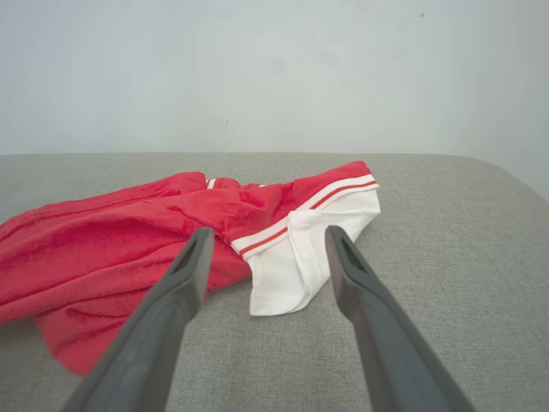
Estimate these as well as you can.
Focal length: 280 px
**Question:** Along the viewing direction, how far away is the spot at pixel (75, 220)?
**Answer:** 225 mm.

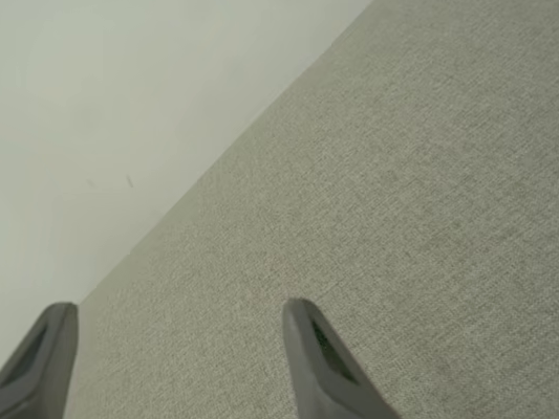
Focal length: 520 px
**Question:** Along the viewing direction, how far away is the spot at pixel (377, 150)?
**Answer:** 287 mm.

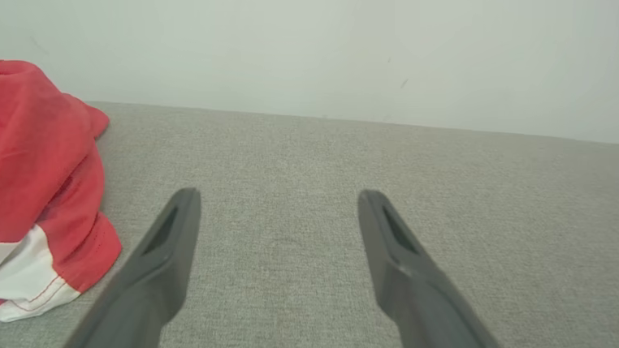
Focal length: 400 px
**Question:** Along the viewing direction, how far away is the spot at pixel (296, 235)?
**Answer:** 274 mm.

